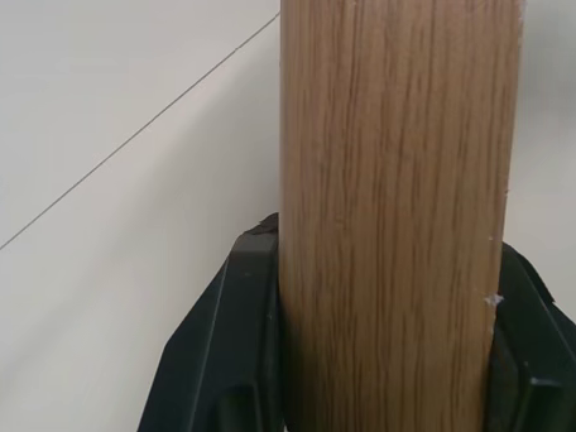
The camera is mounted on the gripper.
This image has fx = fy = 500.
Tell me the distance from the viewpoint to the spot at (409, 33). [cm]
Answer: 5.9 cm.
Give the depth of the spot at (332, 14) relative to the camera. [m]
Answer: Roughly 0.060 m from the viewpoint.
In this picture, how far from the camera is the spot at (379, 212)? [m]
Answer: It's 0.062 m away.
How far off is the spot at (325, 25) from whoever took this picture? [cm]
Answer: I'd say 6.1 cm.
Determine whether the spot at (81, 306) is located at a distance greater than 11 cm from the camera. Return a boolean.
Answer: True
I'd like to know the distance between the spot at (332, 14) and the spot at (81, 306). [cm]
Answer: Approximately 16.7 cm.
